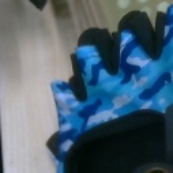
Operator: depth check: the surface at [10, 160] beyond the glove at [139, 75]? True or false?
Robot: True
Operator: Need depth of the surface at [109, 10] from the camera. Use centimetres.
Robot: I'd estimate 22.5 cm.
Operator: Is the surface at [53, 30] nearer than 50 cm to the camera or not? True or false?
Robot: True
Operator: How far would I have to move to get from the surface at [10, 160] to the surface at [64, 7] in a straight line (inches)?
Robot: Around 5.9 in.
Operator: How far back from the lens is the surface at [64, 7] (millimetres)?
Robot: About 295 mm from the camera.
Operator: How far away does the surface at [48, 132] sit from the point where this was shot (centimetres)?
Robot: 22.0 cm or so.
